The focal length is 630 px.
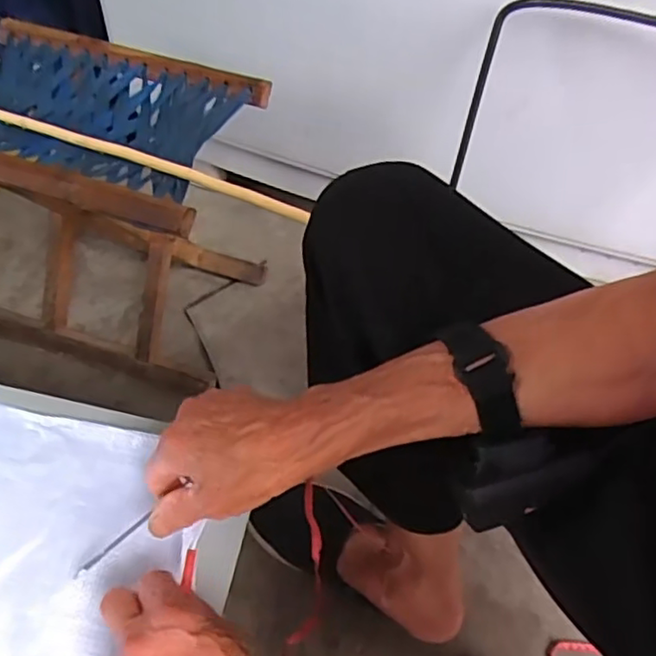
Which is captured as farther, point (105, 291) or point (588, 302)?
point (105, 291)

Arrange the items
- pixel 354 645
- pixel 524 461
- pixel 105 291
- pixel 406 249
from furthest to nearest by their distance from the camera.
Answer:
pixel 105 291
pixel 354 645
pixel 406 249
pixel 524 461

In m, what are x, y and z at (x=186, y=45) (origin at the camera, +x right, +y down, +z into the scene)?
(-0.179, -0.354, 0.798)

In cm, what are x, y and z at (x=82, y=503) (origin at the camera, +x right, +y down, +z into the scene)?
(-16.9, 12.1, 42.3)

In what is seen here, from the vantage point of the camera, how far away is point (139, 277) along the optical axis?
871mm

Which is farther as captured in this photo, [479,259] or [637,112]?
[637,112]

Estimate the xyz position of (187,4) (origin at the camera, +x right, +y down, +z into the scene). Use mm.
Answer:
(-163, -370, 732)

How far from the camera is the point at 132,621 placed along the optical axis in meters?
0.327

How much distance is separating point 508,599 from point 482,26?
59.1cm

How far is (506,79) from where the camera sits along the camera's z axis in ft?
2.020

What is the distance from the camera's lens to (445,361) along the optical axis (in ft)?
1.120

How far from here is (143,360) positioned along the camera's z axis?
76.1 centimetres

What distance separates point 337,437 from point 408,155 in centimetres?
57.3

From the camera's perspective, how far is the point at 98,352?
2.548 ft

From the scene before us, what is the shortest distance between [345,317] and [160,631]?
208mm

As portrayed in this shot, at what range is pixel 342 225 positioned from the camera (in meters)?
0.410

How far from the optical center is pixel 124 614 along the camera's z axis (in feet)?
1.108

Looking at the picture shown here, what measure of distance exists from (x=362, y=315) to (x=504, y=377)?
10.3 centimetres

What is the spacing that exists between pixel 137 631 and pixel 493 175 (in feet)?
1.915

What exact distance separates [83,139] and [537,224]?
50.8 centimetres

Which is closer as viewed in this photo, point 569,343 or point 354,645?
point 569,343

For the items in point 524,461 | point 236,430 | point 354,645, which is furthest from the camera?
point 354,645

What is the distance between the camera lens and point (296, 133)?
0.792 m
